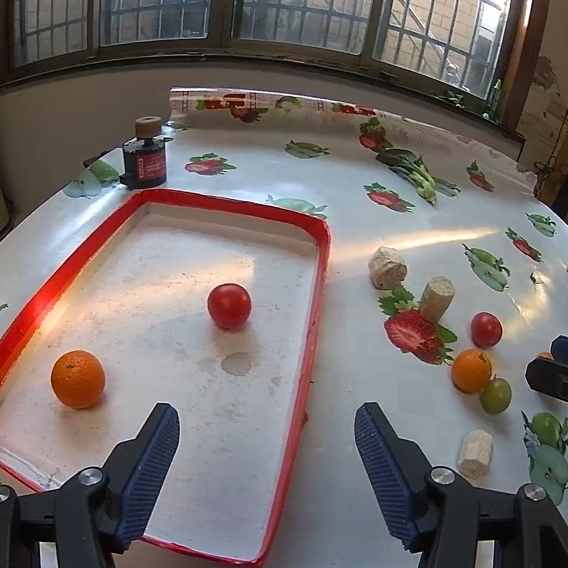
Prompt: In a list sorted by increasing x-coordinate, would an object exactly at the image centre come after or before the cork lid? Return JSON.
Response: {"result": "after"}

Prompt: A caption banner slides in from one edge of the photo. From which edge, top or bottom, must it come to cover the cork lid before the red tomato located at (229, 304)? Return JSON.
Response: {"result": "top"}

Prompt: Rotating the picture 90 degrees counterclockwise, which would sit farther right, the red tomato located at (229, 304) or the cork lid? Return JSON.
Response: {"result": "the red tomato"}

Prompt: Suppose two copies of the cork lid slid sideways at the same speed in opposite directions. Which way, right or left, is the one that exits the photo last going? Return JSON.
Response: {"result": "right"}

